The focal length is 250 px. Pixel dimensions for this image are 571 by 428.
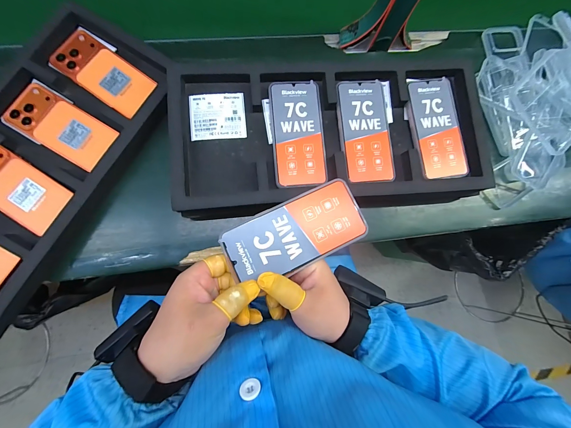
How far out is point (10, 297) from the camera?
340 mm

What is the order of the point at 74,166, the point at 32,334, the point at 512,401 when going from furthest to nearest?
the point at 32,334
the point at 74,166
the point at 512,401

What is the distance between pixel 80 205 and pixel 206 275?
9.57 inches

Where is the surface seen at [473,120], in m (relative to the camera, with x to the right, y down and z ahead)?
(0.305, -0.152, 0.404)

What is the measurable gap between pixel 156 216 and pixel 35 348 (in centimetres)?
111.8

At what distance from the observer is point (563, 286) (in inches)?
29.89

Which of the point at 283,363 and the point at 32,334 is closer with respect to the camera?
the point at 283,363

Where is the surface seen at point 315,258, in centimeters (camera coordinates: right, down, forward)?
(3.5, 5.2, 28.8)

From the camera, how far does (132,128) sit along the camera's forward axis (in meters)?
0.384

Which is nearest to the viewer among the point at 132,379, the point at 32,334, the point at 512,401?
the point at 132,379

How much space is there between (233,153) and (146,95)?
17.6 centimetres

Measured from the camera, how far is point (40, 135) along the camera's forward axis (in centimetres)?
38.5

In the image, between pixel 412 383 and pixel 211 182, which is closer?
pixel 412 383

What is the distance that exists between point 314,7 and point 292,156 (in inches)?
25.49

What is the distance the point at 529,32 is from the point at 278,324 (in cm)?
72.7

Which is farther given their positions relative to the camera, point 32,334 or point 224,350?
point 32,334

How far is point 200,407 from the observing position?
223mm

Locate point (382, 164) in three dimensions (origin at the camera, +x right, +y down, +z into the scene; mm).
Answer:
(150, -77, 385)

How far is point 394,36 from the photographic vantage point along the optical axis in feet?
1.452

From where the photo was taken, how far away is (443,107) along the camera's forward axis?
15.96 inches

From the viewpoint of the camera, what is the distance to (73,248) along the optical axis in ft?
1.276

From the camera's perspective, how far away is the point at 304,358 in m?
0.258
